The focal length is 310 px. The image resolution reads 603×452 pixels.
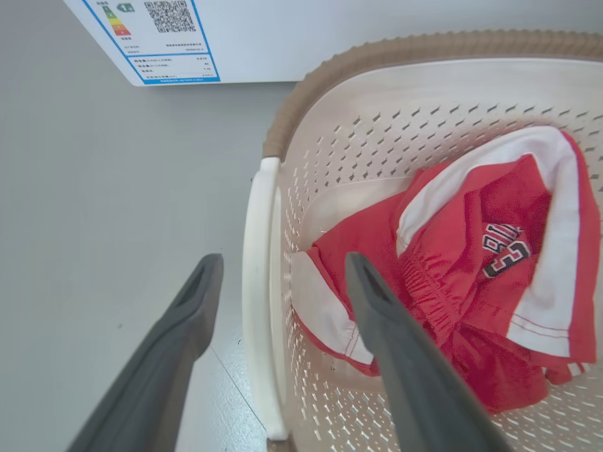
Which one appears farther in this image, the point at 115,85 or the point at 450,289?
the point at 115,85

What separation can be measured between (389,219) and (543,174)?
109mm

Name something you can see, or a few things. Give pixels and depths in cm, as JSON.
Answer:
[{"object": "blue-edged label", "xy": [159, 44], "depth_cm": 22.9}]

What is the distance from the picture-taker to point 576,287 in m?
0.20

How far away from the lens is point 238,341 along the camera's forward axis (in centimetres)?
27.0

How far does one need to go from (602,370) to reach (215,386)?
1.024ft

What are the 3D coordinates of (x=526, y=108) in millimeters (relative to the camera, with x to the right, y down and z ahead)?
(147, -77, 200)

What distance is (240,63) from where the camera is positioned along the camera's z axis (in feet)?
0.84

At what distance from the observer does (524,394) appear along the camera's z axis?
0.688ft

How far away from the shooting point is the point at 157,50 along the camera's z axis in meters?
0.23

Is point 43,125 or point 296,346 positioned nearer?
point 296,346

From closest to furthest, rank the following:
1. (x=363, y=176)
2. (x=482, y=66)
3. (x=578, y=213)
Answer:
1. (x=482, y=66)
2. (x=578, y=213)
3. (x=363, y=176)

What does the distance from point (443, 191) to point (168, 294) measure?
24.4 centimetres

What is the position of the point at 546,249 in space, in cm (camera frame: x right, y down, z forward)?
(15.9, 1.5, 20.2)

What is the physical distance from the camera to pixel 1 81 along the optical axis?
31.5cm

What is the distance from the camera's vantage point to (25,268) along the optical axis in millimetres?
285

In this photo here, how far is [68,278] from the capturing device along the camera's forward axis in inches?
11.11

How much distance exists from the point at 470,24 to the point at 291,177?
17.2cm
